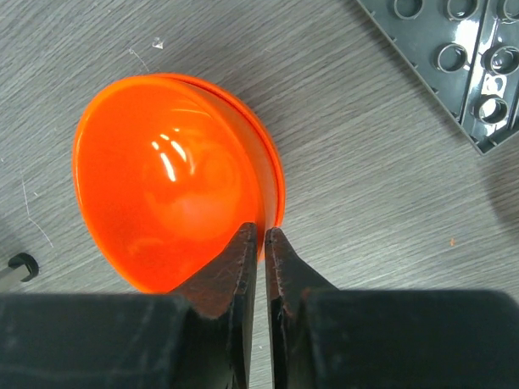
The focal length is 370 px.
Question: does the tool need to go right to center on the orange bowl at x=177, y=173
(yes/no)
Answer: No.

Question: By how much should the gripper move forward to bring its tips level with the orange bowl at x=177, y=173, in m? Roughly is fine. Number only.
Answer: 0.05

